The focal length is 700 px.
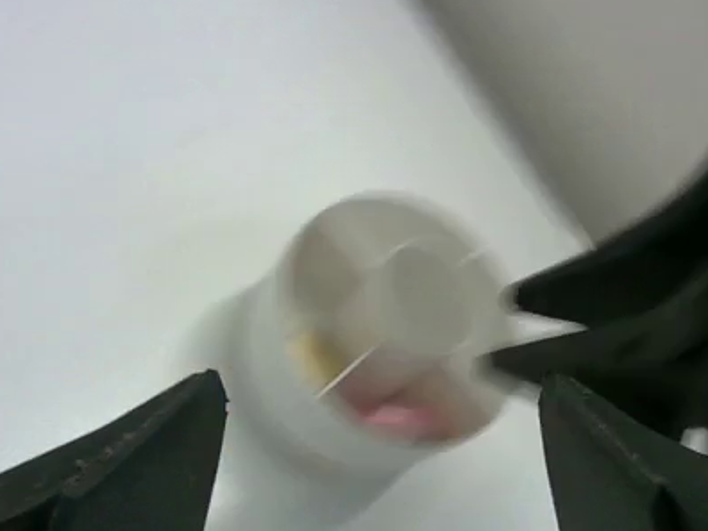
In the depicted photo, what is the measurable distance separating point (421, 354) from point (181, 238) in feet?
0.614

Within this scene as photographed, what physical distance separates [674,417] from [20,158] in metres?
0.390

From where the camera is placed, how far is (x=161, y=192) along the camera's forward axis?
46.4 centimetres

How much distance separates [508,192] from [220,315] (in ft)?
0.956

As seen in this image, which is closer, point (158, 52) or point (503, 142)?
point (158, 52)

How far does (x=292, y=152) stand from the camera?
1.725 ft

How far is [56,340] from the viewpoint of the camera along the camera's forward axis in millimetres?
393

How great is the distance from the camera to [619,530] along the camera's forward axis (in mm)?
93

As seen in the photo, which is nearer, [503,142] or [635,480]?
[635,480]

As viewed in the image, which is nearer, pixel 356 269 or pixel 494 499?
pixel 356 269

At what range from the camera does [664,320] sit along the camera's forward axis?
7.54 inches

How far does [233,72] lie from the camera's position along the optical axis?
1.762 feet

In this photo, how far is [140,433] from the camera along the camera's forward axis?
0.111 m

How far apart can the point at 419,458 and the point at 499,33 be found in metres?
0.454

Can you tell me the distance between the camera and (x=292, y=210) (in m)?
0.502

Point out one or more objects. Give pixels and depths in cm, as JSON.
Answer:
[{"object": "bowl", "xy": [370, 304], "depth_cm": 34.8}]

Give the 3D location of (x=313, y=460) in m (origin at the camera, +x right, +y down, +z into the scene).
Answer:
(-0.024, 0.117, 0.418)

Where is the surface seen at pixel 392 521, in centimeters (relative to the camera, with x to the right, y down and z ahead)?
(2.4, 15.7, 42.3)
